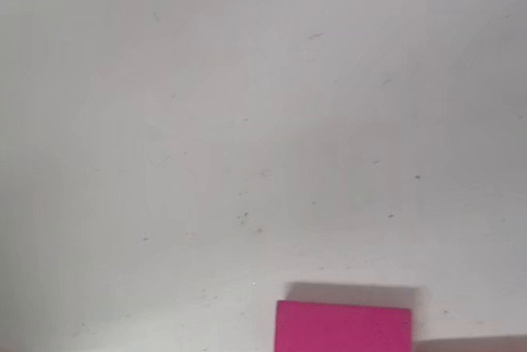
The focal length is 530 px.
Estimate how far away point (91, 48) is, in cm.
32.1
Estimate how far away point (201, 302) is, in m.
0.271
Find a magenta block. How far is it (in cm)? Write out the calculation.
Pixel: (331, 338)
Edge pixels: (275, 336), (411, 345)
Size in pixels = √((411 - 275)² + (345 - 336)²) = 136 px
True size ≈ 5.8 cm
Distance from the camera = focal length × true size / size in pixels = 530 × 5.8 / 136 = 22.6 cm
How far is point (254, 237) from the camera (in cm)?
26.8
